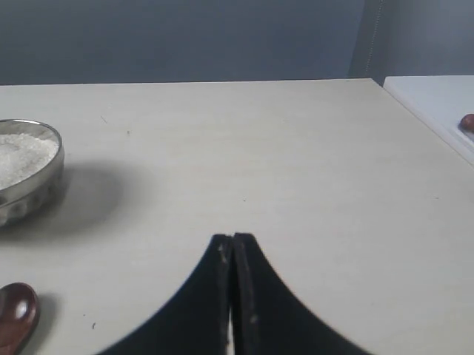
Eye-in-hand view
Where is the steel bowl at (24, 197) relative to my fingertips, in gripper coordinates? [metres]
It's 0.184 metres left, 0.071 metres down and 0.194 metres forward in the gripper's frame.

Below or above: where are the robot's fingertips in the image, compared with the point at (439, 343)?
In the image, the robot's fingertips are above the point at (439, 343).

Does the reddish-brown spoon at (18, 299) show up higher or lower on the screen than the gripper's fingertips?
In the picture, the reddish-brown spoon at (18, 299) appears lower than the gripper's fingertips.

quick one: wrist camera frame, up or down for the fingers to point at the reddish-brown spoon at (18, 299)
I'd say down.

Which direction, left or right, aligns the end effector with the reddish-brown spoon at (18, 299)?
Going by the photo, left.

